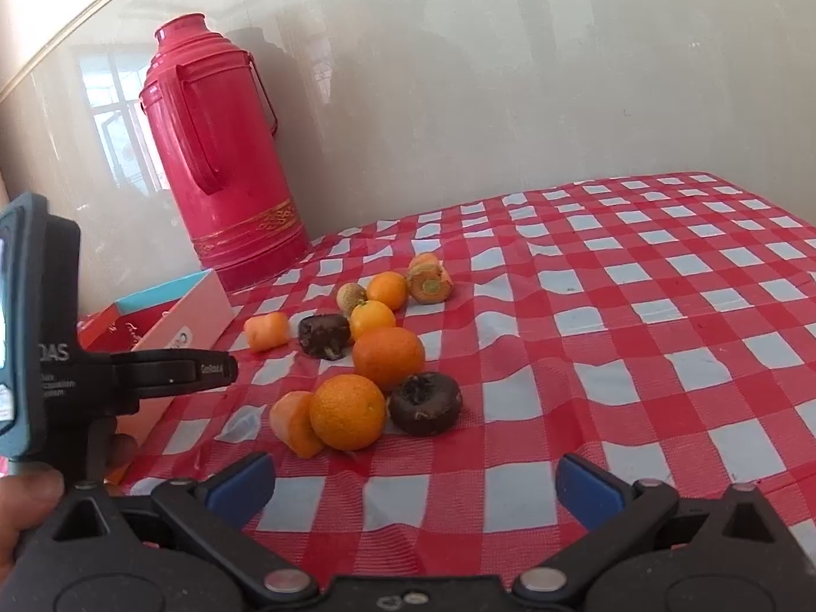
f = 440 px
Calculate the distance from the dark brown fruit at (322, 335) to the box at (189, 311).
[a] 7.4 cm
[b] 14.6 cm
[c] 3.8 cm
[d] 28.8 cm
b
Not the length, the width: how wide is the dark brown fruit at (322, 335)?
[a] 1.7 cm
[b] 3.6 cm
b
For my depth test, please say which of the box at (189, 311) and the dark brown fruit at (322, 335) is the farther object.
[a] the box
[b] the dark brown fruit
a
